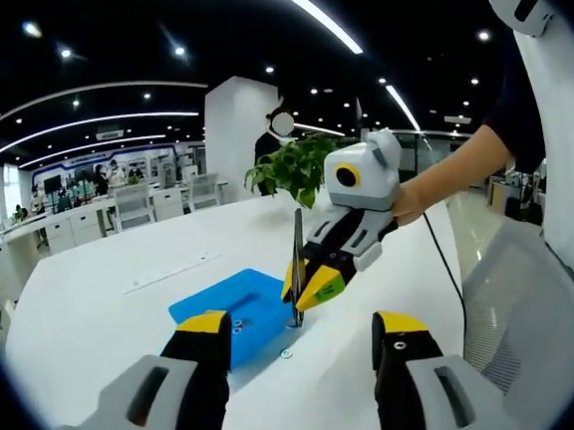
In the real scene, pixel (310,125) and pixel (273,295) are separated by 555.5 centimetres, point to point.
The depth at pixel (300,380) is 18.6 centimetres.
The image puts pixel (154,225) at a depth of 87.5 centimetres.
distance from pixel (409,159) to pixel (231,217) is roughly 570.5 centimetres
Looking at pixel (231,217) and pixel (355,198), what sits nearer the lens is pixel (355,198).
Comparing how far pixel (273,295) and pixel (310,125) are from the camera, the nearer is pixel (273,295).
Seen from the camera, pixel (409,159) lies at a depth of 503.5 centimetres.
